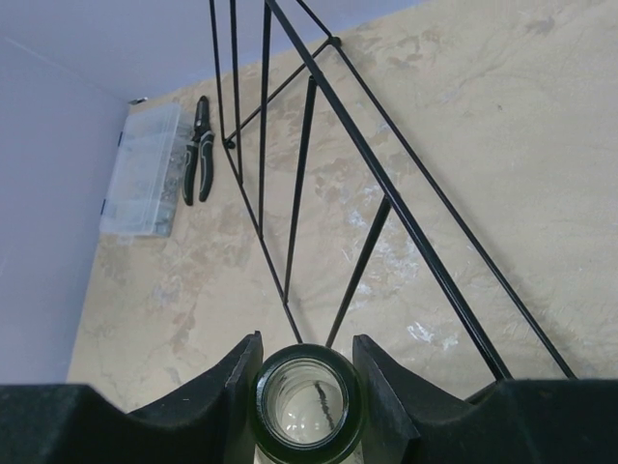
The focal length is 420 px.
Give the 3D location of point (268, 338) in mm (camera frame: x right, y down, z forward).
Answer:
(-44, 118, 463)

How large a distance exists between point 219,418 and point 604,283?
0.313m

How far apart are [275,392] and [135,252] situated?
623mm

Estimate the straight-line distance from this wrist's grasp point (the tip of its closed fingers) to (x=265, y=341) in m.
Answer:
0.333

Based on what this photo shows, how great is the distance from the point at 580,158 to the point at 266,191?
33.1 centimetres

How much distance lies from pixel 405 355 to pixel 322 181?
0.207m

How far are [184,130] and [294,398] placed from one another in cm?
58.9

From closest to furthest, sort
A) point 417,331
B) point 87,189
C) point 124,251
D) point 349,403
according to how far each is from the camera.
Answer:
point 349,403 < point 417,331 < point 124,251 < point 87,189

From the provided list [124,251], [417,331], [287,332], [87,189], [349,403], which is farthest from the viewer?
[87,189]

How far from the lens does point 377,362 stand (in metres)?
0.105

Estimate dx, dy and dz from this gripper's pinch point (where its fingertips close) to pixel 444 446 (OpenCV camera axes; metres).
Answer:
(0.016, -0.012, -0.097)

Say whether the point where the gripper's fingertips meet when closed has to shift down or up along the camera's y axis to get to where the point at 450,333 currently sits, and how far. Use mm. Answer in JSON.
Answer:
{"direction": "down", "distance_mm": 47}

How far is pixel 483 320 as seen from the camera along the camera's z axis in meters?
0.334

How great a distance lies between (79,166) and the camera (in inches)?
29.82

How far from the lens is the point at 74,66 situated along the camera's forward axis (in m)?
0.725

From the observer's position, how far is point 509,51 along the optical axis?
1.231 feet

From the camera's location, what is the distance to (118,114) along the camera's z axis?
32.01 inches

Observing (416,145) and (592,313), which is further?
(416,145)

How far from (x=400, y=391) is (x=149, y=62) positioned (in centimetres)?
71.7

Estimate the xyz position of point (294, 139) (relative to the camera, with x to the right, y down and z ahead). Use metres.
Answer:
(-0.017, -0.112, 0.512)

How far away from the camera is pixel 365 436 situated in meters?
0.112

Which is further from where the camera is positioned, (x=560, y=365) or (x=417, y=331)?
(x=417, y=331)

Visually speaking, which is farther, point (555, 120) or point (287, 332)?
point (287, 332)

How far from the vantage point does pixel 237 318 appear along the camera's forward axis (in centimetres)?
49.9

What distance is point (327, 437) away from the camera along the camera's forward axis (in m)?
0.102

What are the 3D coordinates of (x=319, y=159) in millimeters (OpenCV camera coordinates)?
(12, -82, 481)

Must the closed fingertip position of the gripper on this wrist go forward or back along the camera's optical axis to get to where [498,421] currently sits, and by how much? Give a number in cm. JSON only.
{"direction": "back", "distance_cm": 10.5}
